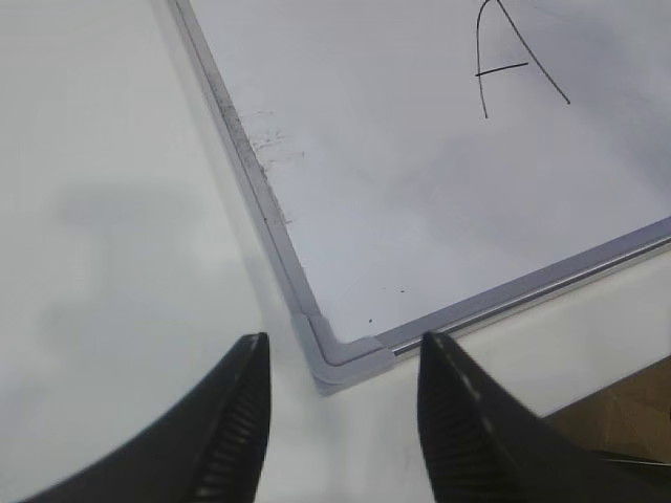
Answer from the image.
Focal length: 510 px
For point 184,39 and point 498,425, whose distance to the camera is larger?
Point 184,39
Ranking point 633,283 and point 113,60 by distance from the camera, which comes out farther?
Point 113,60
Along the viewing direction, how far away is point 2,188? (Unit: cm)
~37.3 cm
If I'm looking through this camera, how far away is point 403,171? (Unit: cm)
~36.0 cm
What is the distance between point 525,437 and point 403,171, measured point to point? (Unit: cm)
~29.4 cm
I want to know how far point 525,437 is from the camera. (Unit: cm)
~7.7 cm
